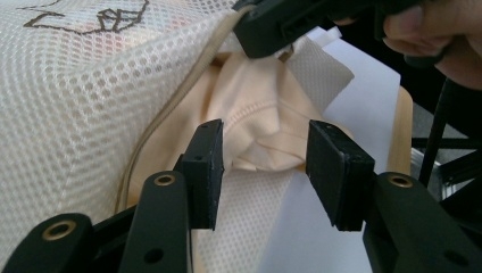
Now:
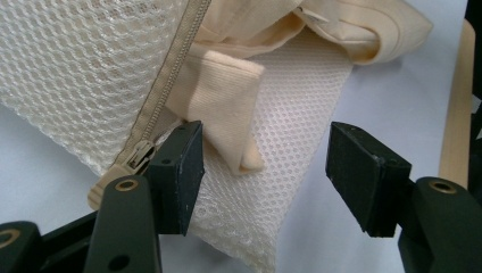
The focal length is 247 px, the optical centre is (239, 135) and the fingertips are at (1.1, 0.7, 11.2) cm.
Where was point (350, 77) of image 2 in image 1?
[292, 182]
